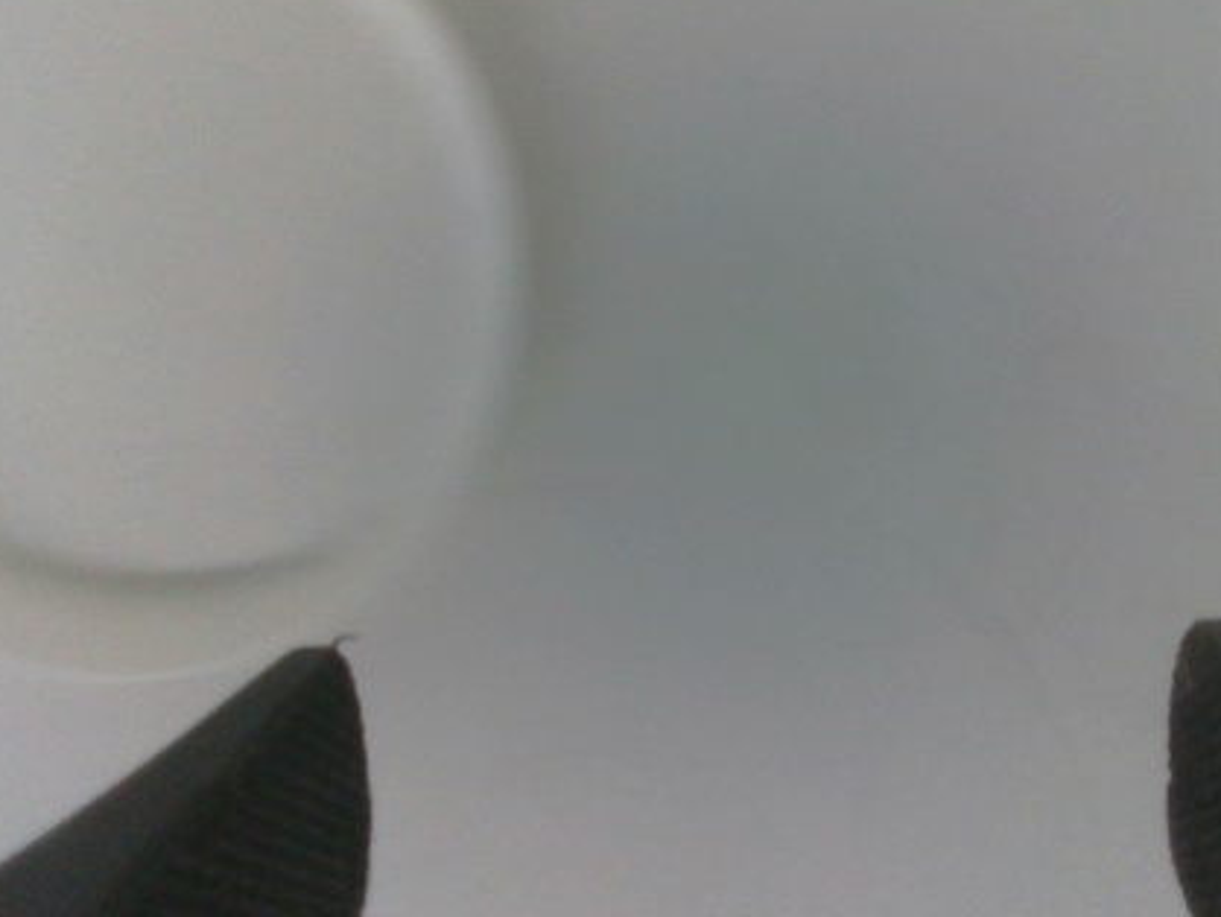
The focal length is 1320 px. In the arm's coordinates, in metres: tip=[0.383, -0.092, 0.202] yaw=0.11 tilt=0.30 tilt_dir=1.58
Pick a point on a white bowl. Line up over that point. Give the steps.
White bowl: at (100, 246)
Where the gripper would land: (725, 481)
Error right in the image ~ -0.136 m
Error up in the image ~ 0.056 m
Image right, in the arm's axes = (cos(yaw), sin(yaw)) = (cos(0.11), sin(0.11)) = (0.994, 0.110)
Image up, in the arm's axes = (-sin(yaw), cos(yaw)) = (-0.110, 0.994)
Move = error right * image right + error up * image up = -0.136 * (0.994, 0.110) + 0.056 * (-0.110, 0.994) = (-0.141, 0.041) m
Target = tip + move = (0.383, -0.092) + (-0.141, 0.041) = (0.242, -0.051) m
Distance to move = sqrt((-0.141)**2 + 0.041**2) = 0.147 m
Lined up to begin with (within 0.02 m)? 0.147 >= 0.02, so no
